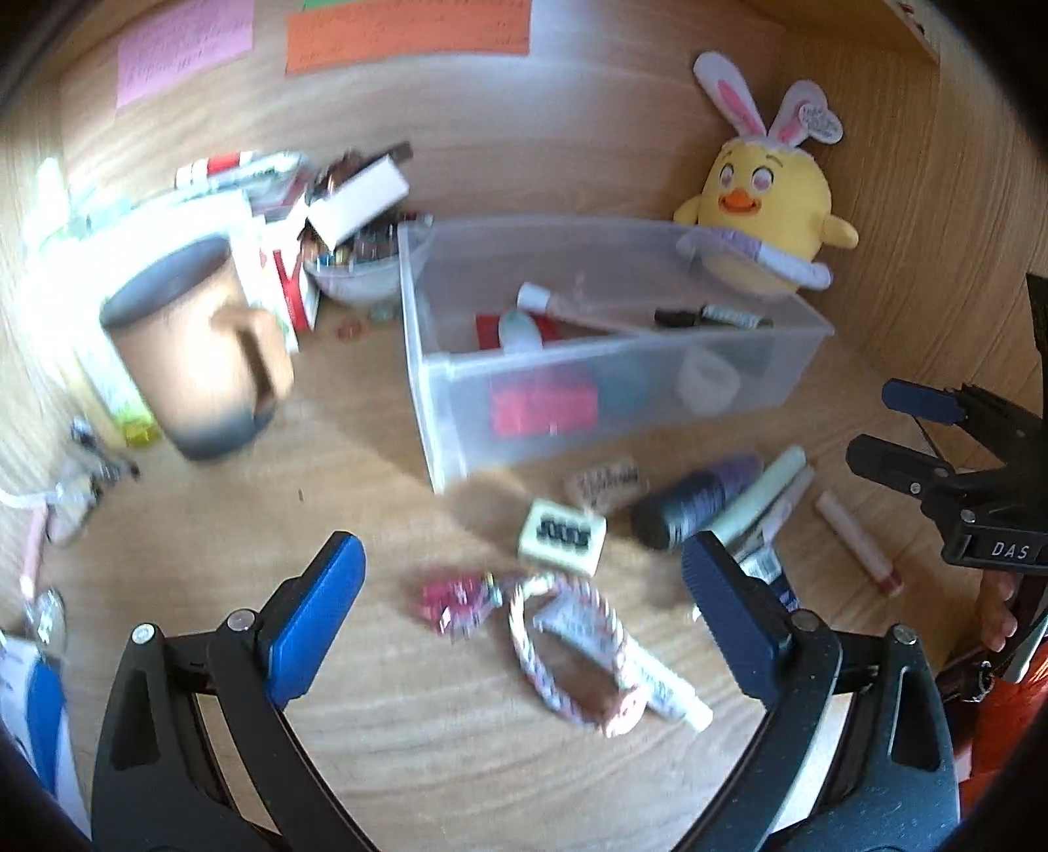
Cropping in from just one edge, from which edge, bottom or top, would the white tube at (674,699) survive longer than the eraser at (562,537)?
top

Dragging both straight at the camera, does the brown mug reach it after the yellow chick plush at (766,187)?
no

The gripper is over the brown mug and must go to the yellow chick plush. Which way across the image should it move, left or right?
right

To spot the brown mug near the beginning of an edge-to-edge sweep of the photo, should the sweep begin at the right or left edge?
left

In a top-to-bottom list of what's in the photo, would the white tube be placed ahead of the eraser?
no

In the camera view, does sliding the yellow chick plush toward the eraser mean moving it left or right?
left

